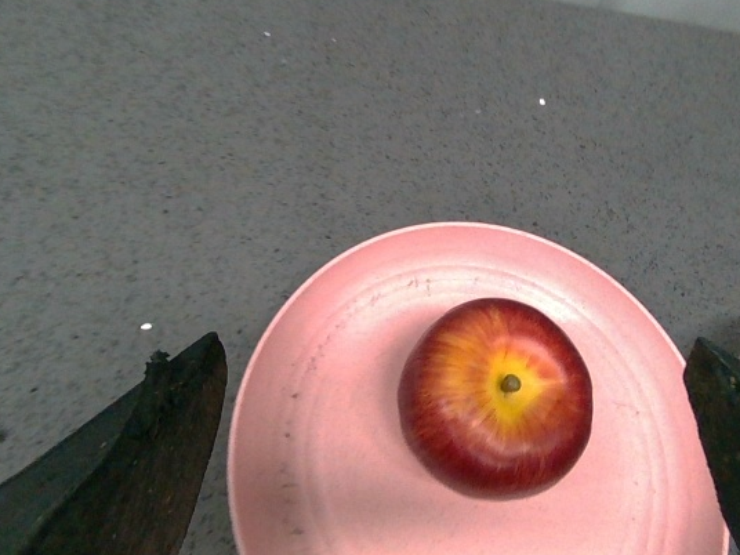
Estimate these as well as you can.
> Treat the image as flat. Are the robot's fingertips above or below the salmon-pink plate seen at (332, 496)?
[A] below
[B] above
[B] above
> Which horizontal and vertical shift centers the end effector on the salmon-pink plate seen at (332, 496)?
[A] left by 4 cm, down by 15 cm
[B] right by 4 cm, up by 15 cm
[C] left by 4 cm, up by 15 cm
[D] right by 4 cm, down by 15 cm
[A] left by 4 cm, down by 15 cm
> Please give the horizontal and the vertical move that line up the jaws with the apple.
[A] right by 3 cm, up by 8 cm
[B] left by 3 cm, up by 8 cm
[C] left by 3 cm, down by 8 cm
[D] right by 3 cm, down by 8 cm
[D] right by 3 cm, down by 8 cm
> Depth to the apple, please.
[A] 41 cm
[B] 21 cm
[B] 21 cm
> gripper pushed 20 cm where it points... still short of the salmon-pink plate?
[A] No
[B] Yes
[A] No
